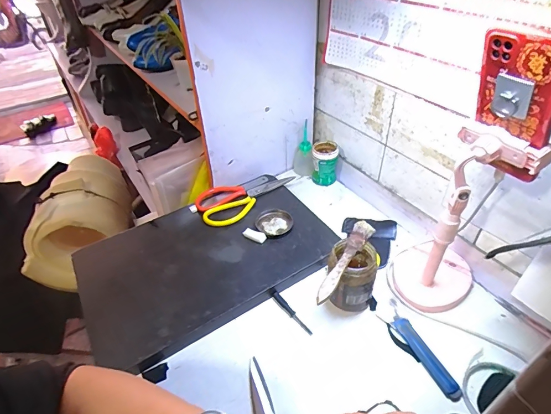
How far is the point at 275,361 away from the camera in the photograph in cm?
48.6

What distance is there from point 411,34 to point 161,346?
573 millimetres

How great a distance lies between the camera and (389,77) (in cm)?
58.1

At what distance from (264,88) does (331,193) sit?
0.252 metres

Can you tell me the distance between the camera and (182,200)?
0.741 meters

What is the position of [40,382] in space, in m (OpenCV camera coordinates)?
(-0.185, 0.137, 0.277)

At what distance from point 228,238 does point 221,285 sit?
10.4 centimetres

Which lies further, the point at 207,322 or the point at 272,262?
the point at 272,262

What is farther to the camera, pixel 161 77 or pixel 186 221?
pixel 161 77

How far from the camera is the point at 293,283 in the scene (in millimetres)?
569

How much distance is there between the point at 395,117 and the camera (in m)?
0.595

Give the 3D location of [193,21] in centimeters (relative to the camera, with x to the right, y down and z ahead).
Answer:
(-12.1, -27.3, 52.3)

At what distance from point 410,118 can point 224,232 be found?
0.371 metres

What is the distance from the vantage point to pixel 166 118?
1257mm

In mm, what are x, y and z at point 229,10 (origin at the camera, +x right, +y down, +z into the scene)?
(-73, -310, 559)

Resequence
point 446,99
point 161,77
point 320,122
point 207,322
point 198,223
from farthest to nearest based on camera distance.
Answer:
point 161,77, point 320,122, point 198,223, point 446,99, point 207,322

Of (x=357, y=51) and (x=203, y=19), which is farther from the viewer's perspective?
(x=357, y=51)

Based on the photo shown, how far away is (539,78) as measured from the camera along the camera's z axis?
1.024 ft

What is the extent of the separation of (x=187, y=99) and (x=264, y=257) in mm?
492

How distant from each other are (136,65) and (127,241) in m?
0.486

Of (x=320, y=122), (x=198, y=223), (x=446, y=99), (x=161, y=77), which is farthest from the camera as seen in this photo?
(x=161, y=77)

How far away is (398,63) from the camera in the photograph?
0.557 metres

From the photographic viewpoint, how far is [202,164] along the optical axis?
735 mm
